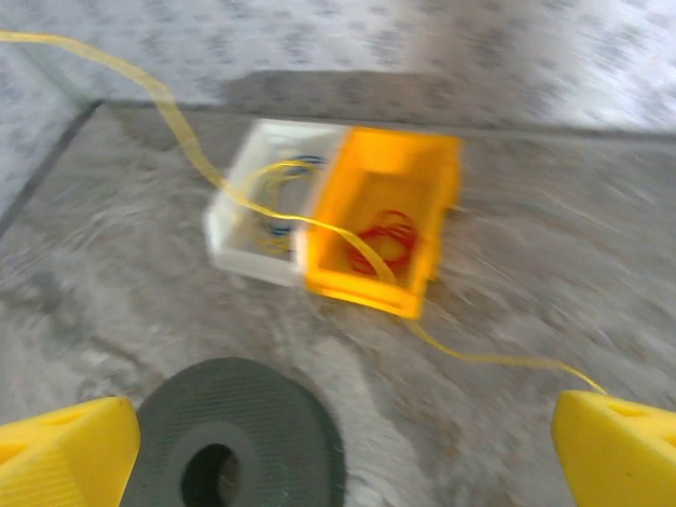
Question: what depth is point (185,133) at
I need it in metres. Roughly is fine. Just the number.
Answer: 0.66

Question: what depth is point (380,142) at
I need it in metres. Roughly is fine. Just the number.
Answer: 0.46

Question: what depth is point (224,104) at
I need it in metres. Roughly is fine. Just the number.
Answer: 0.67

